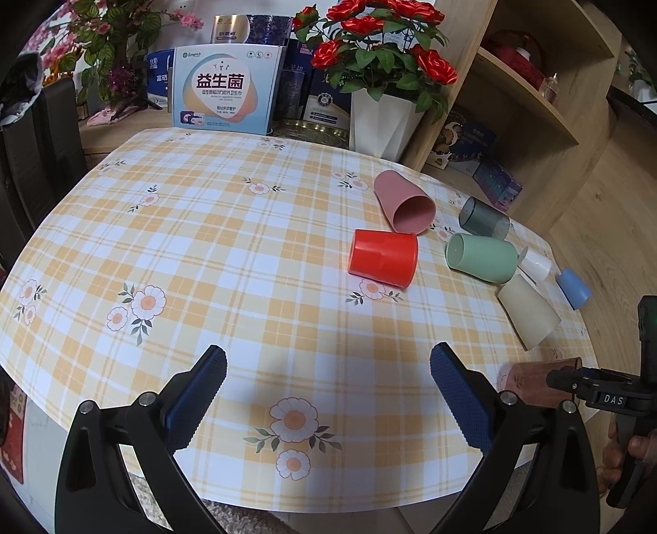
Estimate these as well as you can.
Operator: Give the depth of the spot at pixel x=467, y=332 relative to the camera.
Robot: about 27.7 cm
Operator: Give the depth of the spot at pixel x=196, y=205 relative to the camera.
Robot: about 29.8 cm
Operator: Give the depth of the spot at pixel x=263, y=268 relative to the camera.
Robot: about 26.3 cm
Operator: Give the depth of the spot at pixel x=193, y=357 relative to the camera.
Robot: about 18.5 cm
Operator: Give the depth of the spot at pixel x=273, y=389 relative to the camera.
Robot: about 18.8 cm
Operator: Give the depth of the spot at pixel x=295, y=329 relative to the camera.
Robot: about 22.9 cm
